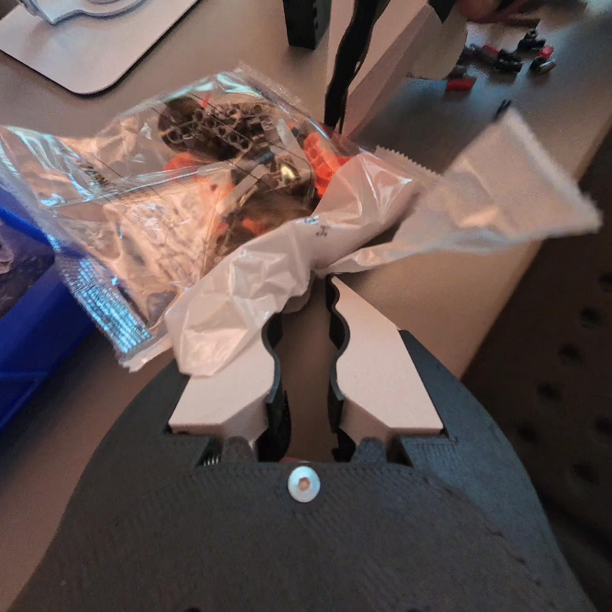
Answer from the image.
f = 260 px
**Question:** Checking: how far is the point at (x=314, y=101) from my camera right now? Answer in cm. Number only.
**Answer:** 19.6

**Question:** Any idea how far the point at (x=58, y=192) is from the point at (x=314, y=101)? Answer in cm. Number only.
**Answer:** 17.8

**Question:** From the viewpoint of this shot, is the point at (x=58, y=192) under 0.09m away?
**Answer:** no

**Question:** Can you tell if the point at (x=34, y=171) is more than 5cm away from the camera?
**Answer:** yes

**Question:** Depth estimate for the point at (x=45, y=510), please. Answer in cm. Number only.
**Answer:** 14.3

